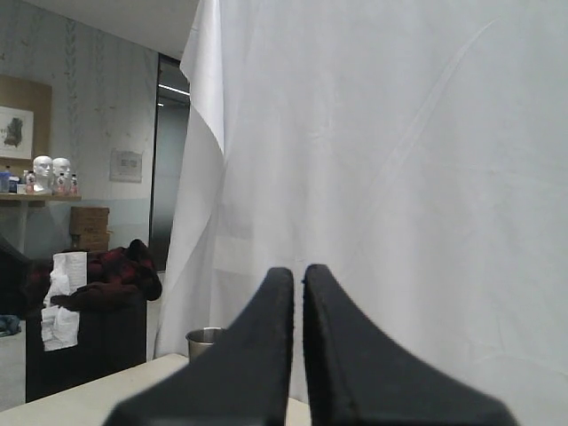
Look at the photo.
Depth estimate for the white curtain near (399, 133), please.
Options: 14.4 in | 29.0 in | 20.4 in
29.0 in
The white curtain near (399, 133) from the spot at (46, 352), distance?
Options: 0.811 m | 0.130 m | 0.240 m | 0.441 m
0.811 m
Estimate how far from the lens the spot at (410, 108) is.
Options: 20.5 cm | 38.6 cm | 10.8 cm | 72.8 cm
72.8 cm
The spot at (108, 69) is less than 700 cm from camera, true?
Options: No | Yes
Yes
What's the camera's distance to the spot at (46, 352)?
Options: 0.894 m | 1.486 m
0.894 m
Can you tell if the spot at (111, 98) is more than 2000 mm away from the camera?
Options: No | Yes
Yes
